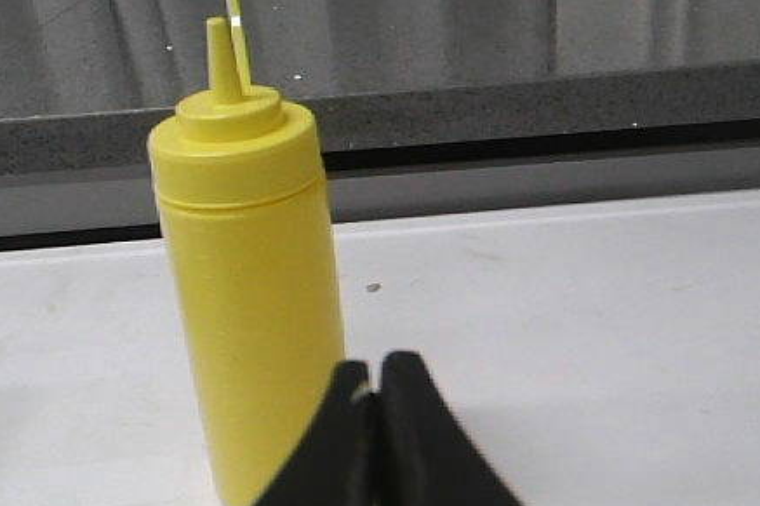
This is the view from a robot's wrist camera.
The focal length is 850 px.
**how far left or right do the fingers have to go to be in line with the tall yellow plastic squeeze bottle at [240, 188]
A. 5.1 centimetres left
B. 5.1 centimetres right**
A.

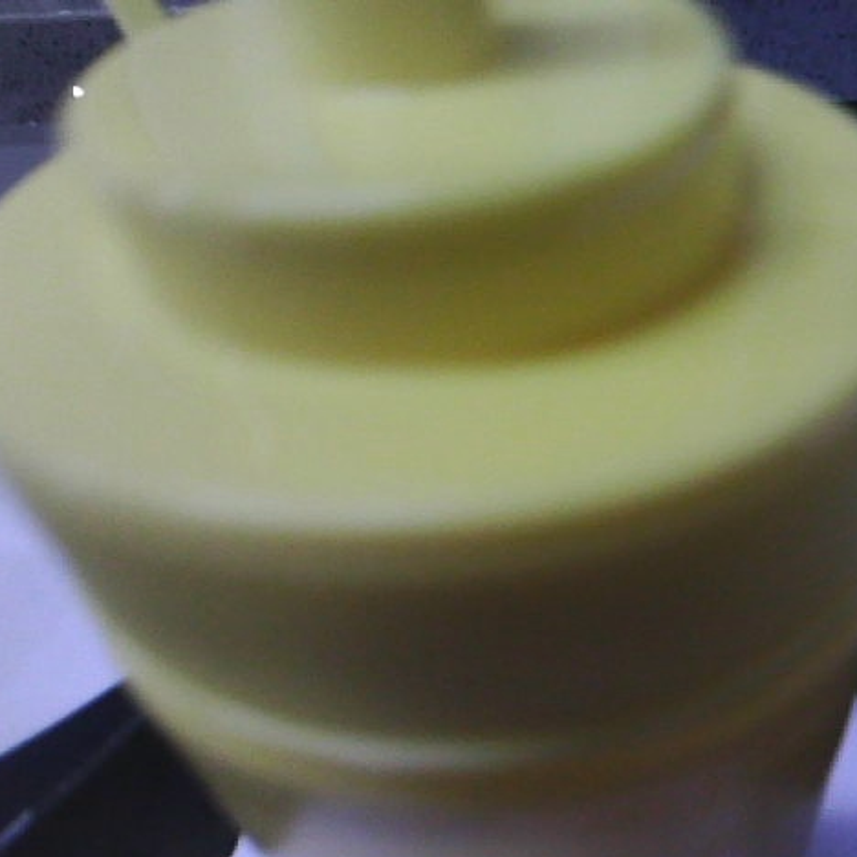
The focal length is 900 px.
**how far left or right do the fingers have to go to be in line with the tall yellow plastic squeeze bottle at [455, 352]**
1.3 centimetres left

